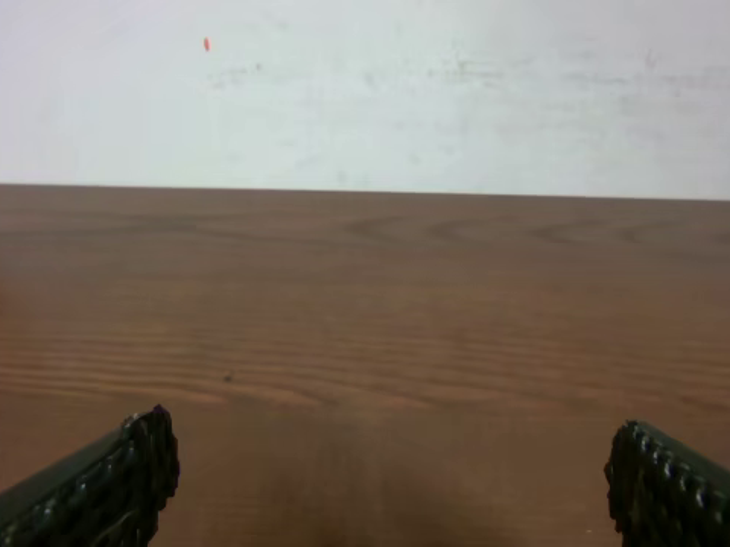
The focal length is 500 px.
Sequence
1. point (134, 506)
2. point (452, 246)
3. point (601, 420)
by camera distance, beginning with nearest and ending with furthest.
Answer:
point (134, 506) < point (601, 420) < point (452, 246)

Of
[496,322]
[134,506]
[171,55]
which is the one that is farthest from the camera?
[171,55]

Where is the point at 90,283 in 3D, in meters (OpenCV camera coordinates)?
(-0.242, 0.009, 0.449)

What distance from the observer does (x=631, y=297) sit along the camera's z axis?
0.417 meters

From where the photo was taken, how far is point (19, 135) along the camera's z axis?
0.606m

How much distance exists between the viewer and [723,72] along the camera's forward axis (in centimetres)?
50.8

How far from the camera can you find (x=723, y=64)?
0.504m

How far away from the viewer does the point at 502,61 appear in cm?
52.1

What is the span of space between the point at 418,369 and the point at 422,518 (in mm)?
111

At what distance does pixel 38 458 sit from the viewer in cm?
29.4

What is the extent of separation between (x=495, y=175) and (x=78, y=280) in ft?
1.481

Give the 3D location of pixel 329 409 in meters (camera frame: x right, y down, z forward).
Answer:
(-0.022, 0.087, 0.319)

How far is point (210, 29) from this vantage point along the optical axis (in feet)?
1.732

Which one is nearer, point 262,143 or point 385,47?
point 385,47

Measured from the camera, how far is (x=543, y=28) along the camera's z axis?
50.0cm

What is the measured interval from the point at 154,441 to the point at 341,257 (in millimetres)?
395

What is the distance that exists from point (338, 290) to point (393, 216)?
0.510 ft

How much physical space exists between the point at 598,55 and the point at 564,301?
0.285 m

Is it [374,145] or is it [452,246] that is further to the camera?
[374,145]

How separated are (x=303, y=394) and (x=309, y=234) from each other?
0.226 metres

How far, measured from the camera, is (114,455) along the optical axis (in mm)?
80

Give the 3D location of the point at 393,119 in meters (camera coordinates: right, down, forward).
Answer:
(0.033, -0.176, 0.562)

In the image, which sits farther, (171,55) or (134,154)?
(134,154)
